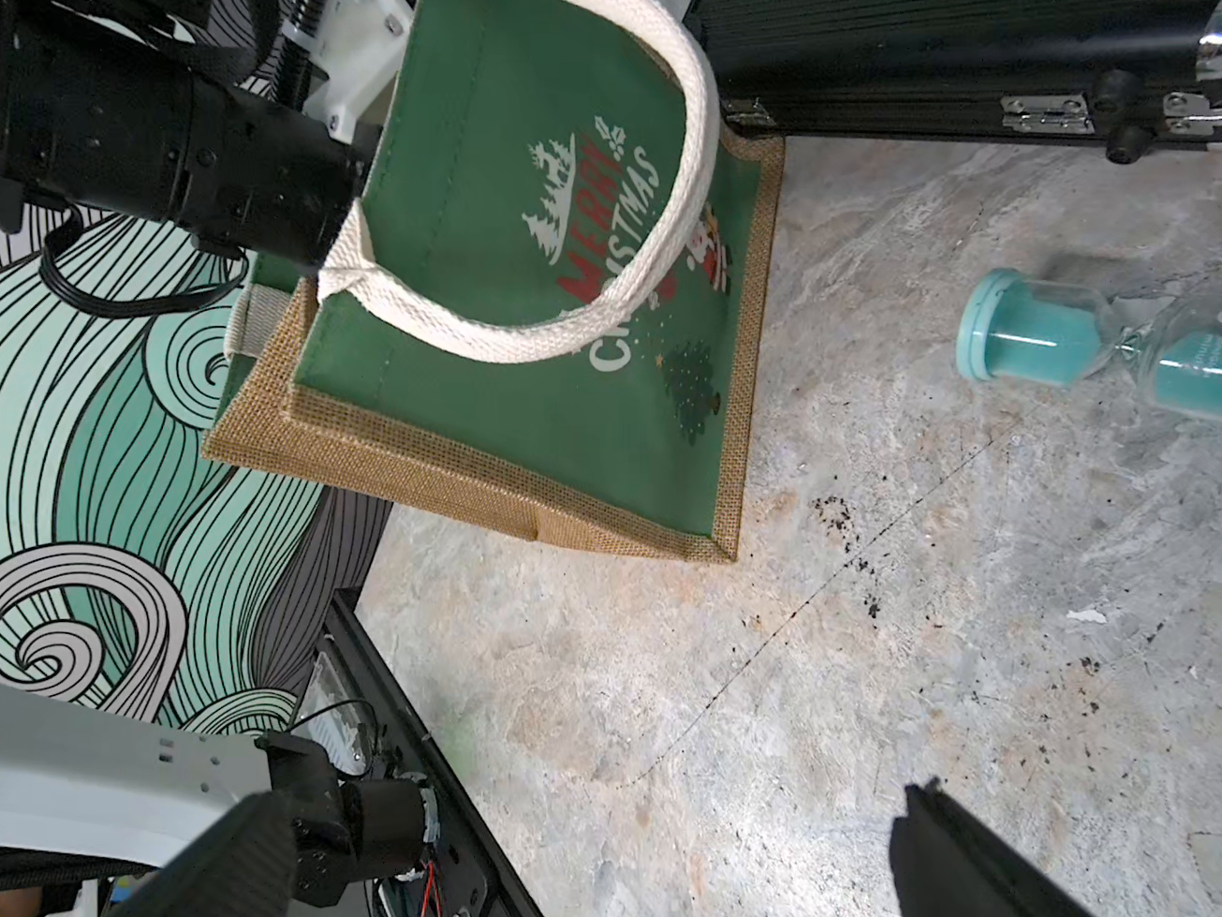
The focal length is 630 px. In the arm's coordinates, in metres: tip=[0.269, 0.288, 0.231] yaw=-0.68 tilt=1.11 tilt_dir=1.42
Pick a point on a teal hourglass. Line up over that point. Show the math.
Teal hourglass: pixel (1150, 357)
Where the gripper would land: (1006, 801)
Error right in the image ~ 0.084 m
Error up in the image ~ 0.138 m
Image right, in the arm's axes = (cos(yaw), sin(yaw)) = (cos(-0.68), sin(-0.68)) = (0.778, -0.629)
Image up, in the arm's axes = (-sin(yaw), cos(yaw)) = (0.629, 0.778)
Move = error right * image right + error up * image up = 0.084 * (0.778, -0.629) + 0.138 * (0.629, 0.778) = (0.152, 0.055) m
Target = tip + move = (0.269, 0.288) + (0.152, 0.055) = (0.421, 0.343) m
Length of the move = sqrt(0.152**2 + 0.055**2) = 0.162 m
Lined up before the move (within 0.02 m)? 0.162 >= 0.02, so no
